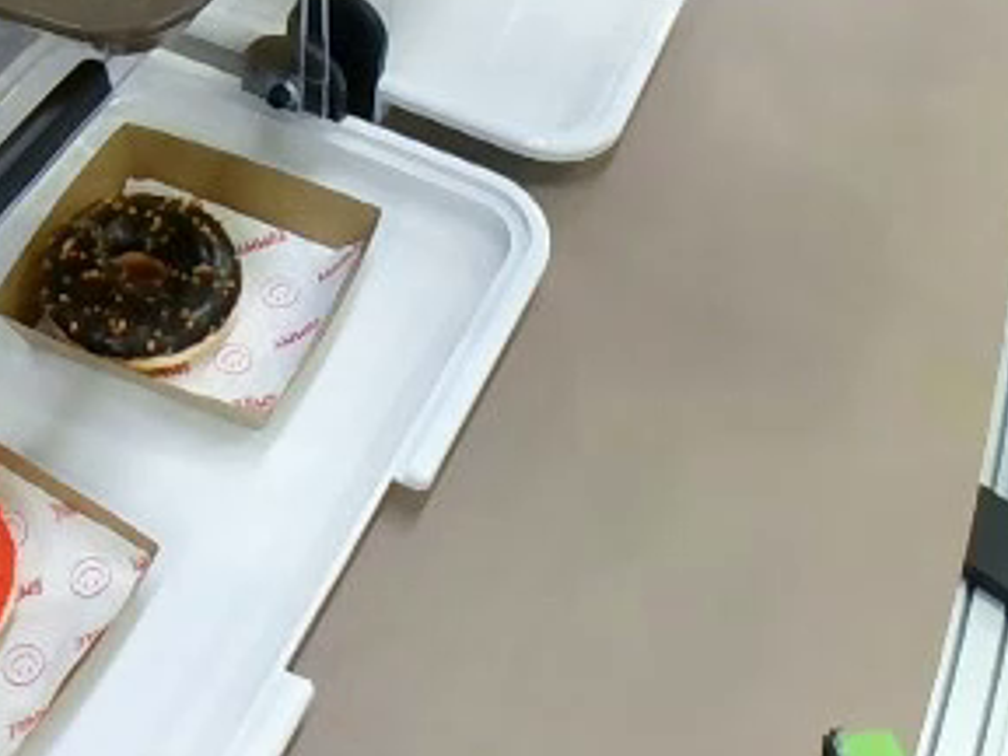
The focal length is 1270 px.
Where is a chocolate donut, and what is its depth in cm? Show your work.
Pixel: (138, 278)
Opposite edges: (43, 280), (239, 280)
Apparent span = 239 - 43 = 196 px
Real span ~ 9.0 cm
Depth = focal length * real span / apparent span = 1270 * 9.0 / 196 = 58.3 cm
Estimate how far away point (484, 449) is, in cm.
57.1
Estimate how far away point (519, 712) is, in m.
0.51
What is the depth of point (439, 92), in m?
0.66
